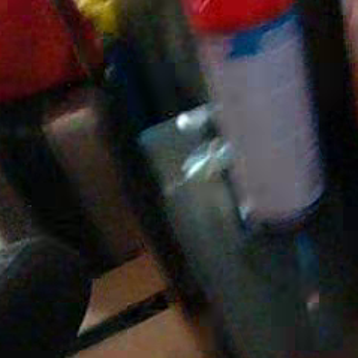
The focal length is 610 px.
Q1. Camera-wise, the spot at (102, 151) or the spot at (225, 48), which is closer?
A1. The spot at (225, 48) is in front.

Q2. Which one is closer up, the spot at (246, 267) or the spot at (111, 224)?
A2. It's the spot at (246, 267).

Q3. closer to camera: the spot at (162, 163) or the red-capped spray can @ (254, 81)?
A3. The closer one is the red-capped spray can @ (254, 81).

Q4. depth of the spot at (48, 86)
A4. Somewhere near 96.6 centimetres.

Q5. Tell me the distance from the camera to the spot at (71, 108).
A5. That's 91.8 centimetres.

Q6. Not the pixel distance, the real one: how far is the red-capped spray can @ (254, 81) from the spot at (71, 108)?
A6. Close to 56.6 centimetres.

